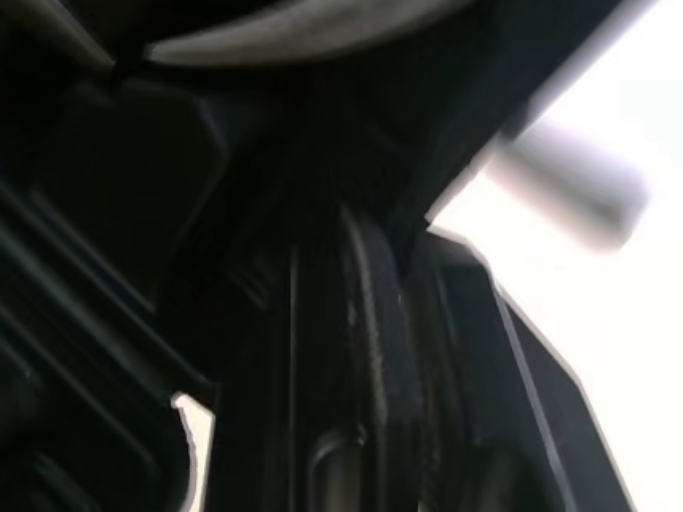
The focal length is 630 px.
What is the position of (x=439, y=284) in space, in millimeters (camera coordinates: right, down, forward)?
(11, 3, 69)

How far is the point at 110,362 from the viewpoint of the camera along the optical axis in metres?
0.10

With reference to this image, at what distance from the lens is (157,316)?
10.1 centimetres

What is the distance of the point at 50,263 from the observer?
0.323 feet

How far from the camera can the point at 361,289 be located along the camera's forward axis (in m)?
0.07

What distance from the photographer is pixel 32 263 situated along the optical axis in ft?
0.32

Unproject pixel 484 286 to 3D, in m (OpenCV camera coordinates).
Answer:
(0.016, 0.003, 0.070)

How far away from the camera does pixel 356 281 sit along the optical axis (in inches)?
2.73

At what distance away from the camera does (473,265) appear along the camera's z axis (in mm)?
72

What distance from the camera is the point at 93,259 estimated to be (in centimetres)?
10.0

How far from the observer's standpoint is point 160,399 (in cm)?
10.1

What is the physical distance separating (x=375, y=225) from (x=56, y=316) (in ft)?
0.18

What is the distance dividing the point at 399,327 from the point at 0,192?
0.07 m

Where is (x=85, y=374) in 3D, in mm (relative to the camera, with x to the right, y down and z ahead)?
(-41, 19, 97)
